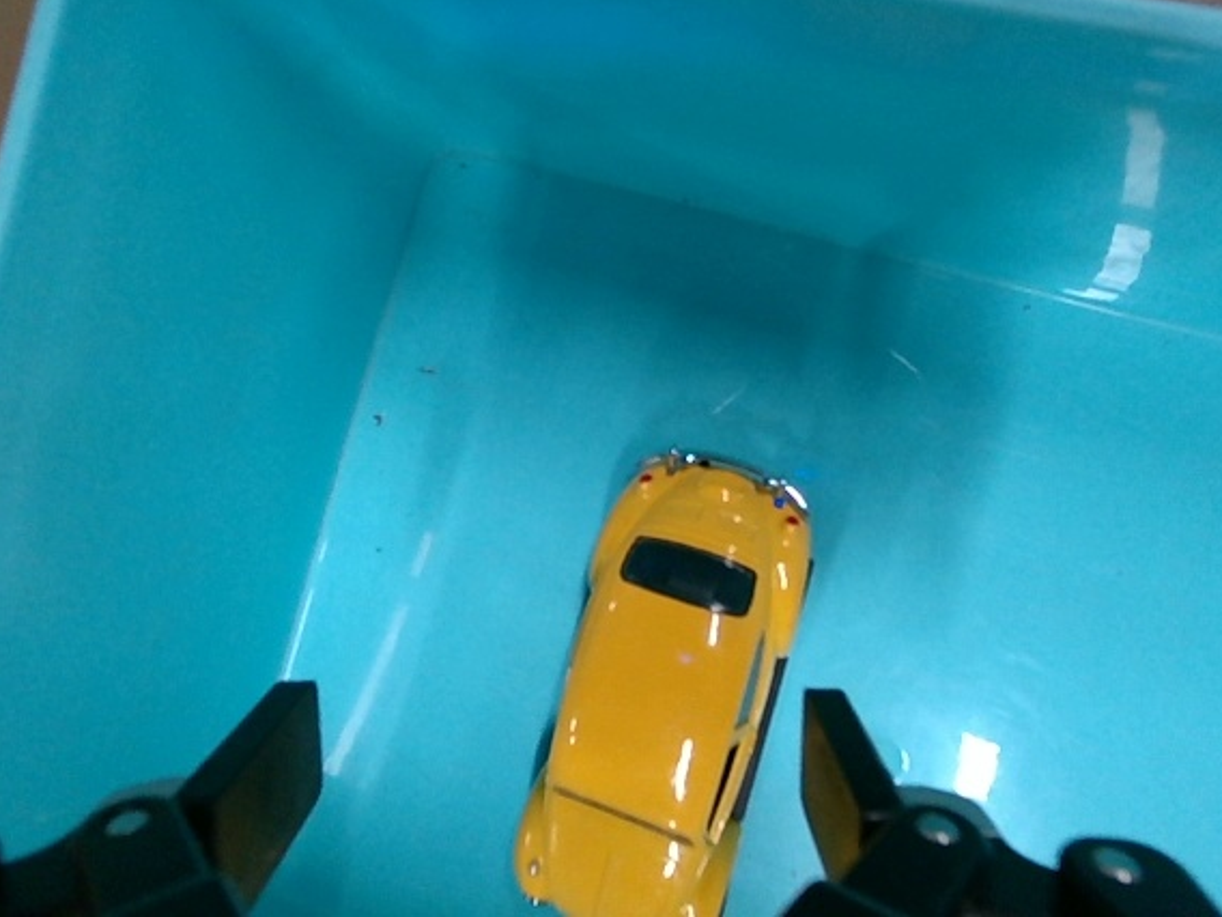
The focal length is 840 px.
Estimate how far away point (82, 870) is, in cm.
9.8
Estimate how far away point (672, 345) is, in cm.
19.8
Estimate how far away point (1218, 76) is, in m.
0.11
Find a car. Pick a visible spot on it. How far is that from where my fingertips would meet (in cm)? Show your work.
Where the fingertips would meet: at (567, 707), depth ≈ 16.4 cm
Car: at (672, 724), depth ≈ 16.5 cm
Ahead = object depth - fingertip depth = 16.5 - 16.4 = 0.1 cm
Right of the fingertips ≈ 2.1 cm
Down from the fingertips ≈ 0.4 cm
Distance = √(ahead² + right² + down²) = √(0.1² + 2.1² + 0.4²) = 2.1 cm
